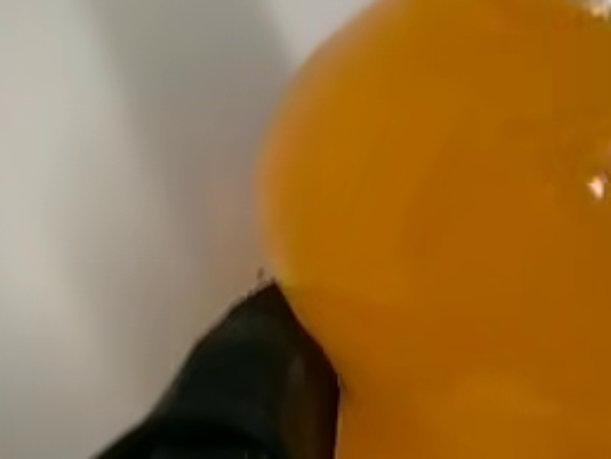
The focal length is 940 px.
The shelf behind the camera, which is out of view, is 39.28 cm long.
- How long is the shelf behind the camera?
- The shelf behind the camera is 39.28 cm long.
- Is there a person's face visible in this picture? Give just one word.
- No
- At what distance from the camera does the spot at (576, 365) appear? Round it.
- 8 cm.
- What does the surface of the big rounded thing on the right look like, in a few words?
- smooth with shiny highlights
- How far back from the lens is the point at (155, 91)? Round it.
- 13 cm.
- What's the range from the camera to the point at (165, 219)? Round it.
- 13 cm.
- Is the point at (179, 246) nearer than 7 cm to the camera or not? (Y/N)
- N.
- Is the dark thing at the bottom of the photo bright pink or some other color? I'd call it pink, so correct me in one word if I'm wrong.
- Black
